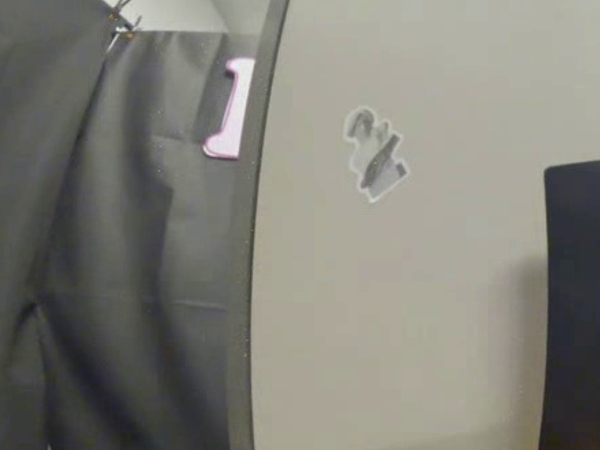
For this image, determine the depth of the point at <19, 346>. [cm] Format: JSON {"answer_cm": 73}
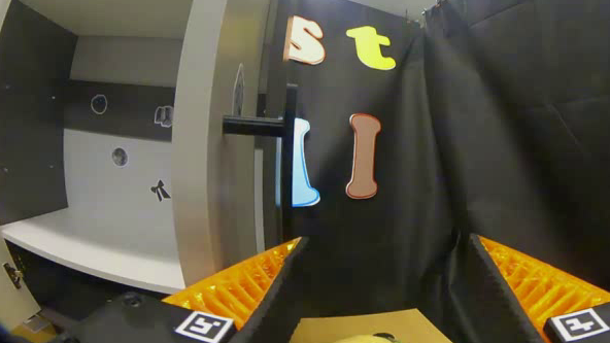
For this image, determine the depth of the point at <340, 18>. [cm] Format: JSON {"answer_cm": 104}
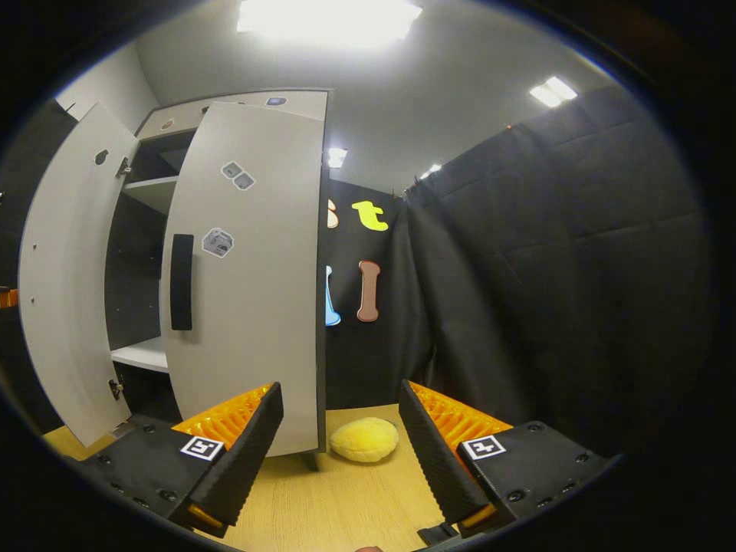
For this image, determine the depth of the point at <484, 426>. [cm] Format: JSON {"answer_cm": 9}
